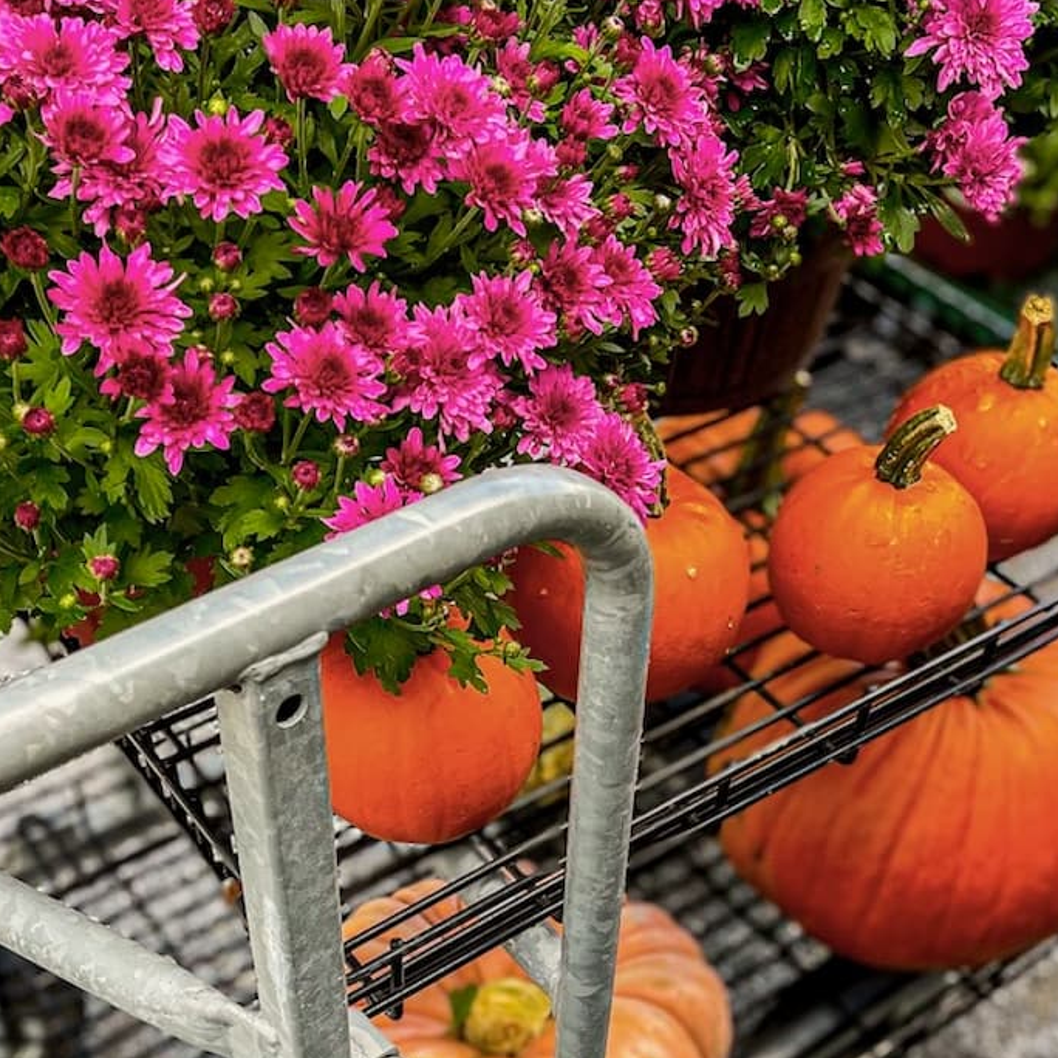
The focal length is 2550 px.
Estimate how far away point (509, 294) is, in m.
1.327
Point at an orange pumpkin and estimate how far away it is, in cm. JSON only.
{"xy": [945, 809], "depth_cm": 184.5}
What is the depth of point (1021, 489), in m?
1.583
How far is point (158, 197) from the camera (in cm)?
129.6
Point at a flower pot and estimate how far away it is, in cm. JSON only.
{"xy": [760, 339], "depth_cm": 163.7}
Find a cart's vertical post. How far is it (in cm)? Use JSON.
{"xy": [311, 1047], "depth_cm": 130.9}
